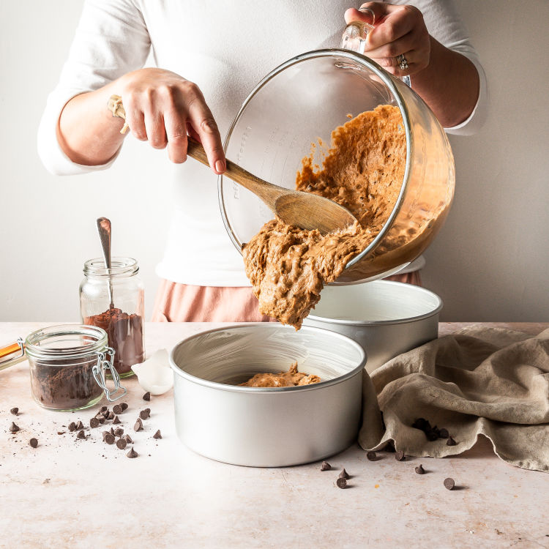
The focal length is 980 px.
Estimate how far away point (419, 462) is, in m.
0.90
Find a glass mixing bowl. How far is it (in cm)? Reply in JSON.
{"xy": [315, 117], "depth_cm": 100.0}
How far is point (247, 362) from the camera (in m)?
1.04
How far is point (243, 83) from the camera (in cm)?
124.5
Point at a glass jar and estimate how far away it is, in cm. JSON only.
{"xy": [115, 307], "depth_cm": 110.7}
